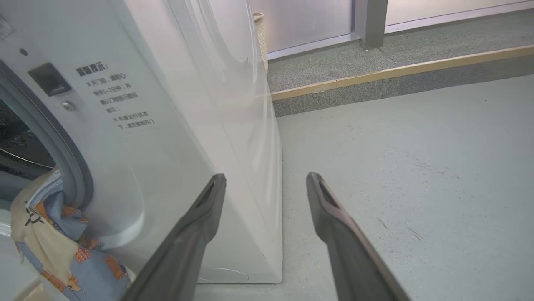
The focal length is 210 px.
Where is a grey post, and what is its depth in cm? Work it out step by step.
Location: (371, 21)
Edges: (353, 25), (385, 25)
Span in the image = 385 - 353 = 32 px
Physical span ≈ 11.8 cm
Depth = focal length × physical span / span in the image = 210 × 11.8 / 32 = 77.4 cm
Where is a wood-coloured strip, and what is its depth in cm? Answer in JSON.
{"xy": [396, 71], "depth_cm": 68.1}
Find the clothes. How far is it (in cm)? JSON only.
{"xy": [50, 234], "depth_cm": 23.2}
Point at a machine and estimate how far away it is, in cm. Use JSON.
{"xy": [167, 146], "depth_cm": 15.5}
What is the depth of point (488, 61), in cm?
63.3
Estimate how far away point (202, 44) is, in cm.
17.9
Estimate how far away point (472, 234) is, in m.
0.379
